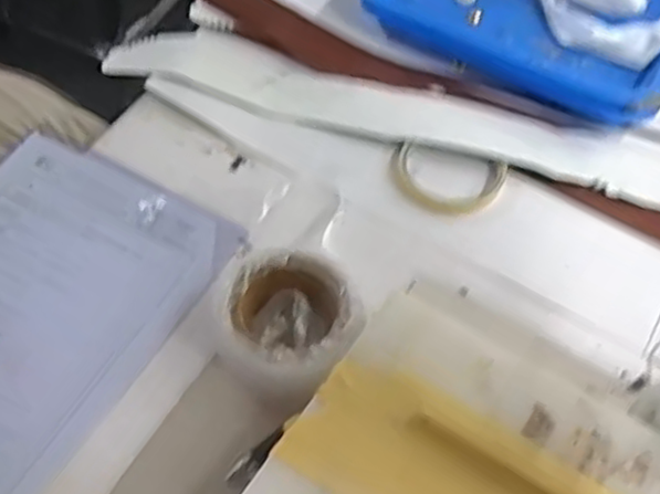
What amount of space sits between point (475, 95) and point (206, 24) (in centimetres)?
24.6

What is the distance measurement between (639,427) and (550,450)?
0.196 ft

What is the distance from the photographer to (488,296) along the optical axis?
58.9cm

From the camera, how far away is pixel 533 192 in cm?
63.9

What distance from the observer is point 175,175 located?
25.14 inches

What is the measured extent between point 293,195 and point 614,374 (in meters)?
0.27

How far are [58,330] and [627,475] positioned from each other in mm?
390

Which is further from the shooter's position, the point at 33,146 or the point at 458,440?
the point at 33,146

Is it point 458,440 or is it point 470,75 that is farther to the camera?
point 470,75

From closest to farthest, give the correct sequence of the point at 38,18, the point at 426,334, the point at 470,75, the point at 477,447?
the point at 477,447
the point at 426,334
the point at 470,75
the point at 38,18

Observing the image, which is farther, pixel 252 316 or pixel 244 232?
pixel 244 232

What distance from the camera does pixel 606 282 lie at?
60.0cm

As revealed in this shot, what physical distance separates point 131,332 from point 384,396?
19.9 centimetres

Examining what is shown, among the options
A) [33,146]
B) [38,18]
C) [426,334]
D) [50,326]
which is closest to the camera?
[426,334]

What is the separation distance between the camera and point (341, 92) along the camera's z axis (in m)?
0.67

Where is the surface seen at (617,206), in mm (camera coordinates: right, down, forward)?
(228, -31, 636)

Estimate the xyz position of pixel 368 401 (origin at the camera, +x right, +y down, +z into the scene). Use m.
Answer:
(0.023, 0.094, 0.463)

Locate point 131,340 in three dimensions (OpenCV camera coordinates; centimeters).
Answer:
(-14.4, 6.8, 54.9)

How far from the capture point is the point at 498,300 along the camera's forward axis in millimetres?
588

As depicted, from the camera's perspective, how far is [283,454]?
0.45m

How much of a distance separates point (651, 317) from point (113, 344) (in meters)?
0.39

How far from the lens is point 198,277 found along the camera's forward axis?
580 mm

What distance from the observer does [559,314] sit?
1.927 feet
